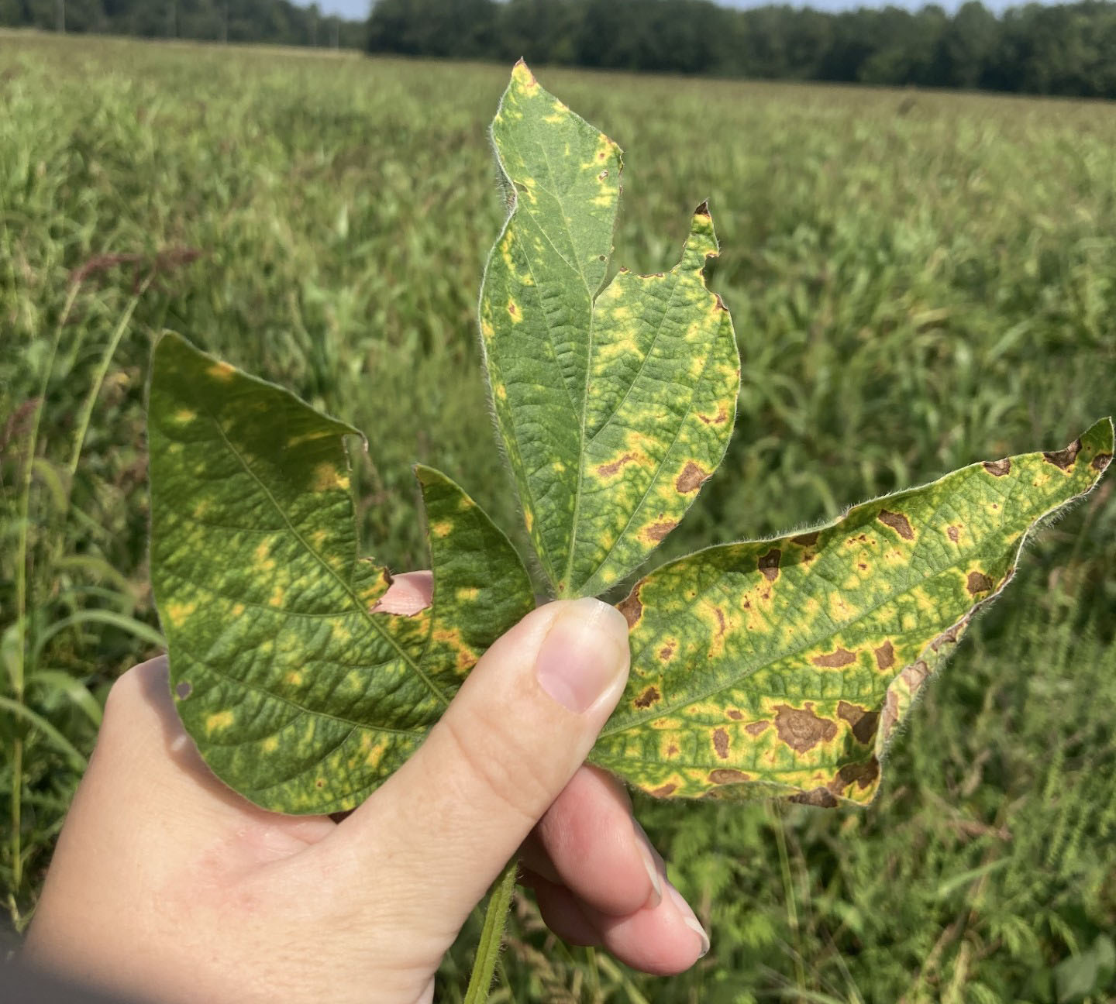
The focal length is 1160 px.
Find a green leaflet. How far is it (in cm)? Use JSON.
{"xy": [596, 357], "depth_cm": 18.5}
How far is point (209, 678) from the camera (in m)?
0.162
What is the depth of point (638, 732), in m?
0.193
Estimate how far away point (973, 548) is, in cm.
17.1
